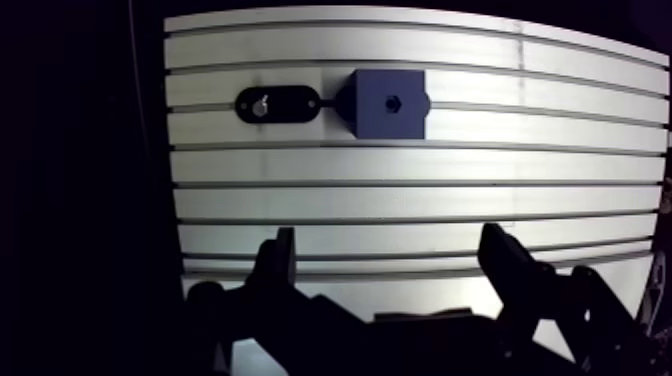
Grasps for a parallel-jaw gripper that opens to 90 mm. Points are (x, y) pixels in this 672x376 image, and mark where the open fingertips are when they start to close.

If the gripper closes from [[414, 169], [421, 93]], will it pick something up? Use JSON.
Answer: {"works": false, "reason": "finger_hits_object"}

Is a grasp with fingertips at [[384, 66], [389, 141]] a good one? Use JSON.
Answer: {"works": true}

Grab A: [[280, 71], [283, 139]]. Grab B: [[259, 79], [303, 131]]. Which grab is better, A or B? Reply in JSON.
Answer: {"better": "A", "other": "slips"}

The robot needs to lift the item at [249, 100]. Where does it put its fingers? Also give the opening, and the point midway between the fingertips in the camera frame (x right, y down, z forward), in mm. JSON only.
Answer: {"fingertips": [[278, 77], [279, 132]], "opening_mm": 68, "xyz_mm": [-52, -105, 456]}

